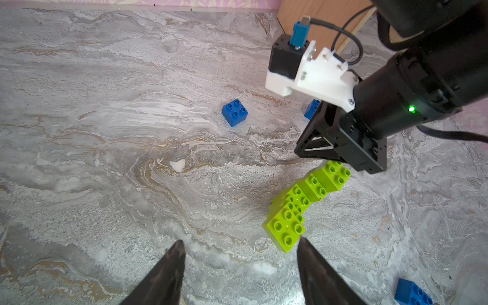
the small blue brick at (x=234, y=112) range from camera - 28.0cm
required jaw opening for the small blue brick at (x=234, y=112) - 3.5cm
